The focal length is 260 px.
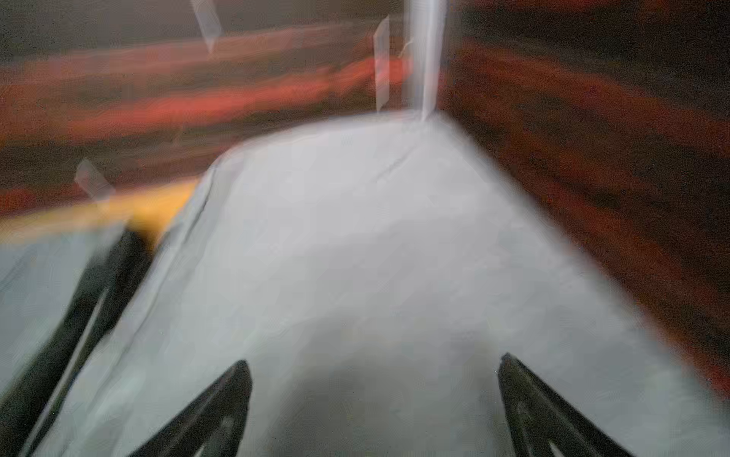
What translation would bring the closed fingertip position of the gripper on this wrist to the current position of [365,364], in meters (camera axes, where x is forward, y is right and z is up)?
(0.048, 0.001, -0.020)

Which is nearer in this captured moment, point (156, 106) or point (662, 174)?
point (662, 174)

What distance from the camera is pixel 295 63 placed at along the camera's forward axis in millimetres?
356

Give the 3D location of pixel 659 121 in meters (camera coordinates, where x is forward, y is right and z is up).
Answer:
(0.170, 0.197, 0.066)

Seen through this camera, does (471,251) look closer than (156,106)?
Yes

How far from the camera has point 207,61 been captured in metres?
0.33

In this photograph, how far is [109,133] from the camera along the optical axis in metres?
0.34

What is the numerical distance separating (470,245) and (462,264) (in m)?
0.02

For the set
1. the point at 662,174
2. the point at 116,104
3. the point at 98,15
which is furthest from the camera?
the point at 116,104

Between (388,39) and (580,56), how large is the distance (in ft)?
0.83

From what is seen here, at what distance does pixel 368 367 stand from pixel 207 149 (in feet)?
1.25

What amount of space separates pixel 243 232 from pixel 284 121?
23.2 centimetres

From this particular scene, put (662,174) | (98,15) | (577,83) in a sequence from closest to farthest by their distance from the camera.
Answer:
(662,174) < (577,83) < (98,15)

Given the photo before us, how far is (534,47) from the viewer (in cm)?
24.8

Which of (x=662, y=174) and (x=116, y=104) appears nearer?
(x=662, y=174)

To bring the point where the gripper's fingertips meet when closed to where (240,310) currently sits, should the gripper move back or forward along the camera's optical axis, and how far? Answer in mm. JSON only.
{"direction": "forward", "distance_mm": 77}

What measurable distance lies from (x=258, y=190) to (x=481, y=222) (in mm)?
205

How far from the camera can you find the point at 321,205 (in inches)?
9.04

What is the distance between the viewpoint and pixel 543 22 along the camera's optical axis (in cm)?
23.4

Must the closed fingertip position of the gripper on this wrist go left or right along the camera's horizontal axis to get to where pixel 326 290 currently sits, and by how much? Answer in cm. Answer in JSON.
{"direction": "left", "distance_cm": 2.7}

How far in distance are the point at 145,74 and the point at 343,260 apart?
35.1 cm

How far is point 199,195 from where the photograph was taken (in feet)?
0.88

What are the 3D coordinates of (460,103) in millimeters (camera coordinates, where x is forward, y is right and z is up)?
(365, 137, 165)

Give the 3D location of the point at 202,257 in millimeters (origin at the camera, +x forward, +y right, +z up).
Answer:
(206, -130, -22)

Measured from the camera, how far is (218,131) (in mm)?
373

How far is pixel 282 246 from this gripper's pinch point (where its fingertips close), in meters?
0.13

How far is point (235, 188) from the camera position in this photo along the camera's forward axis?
0.26m
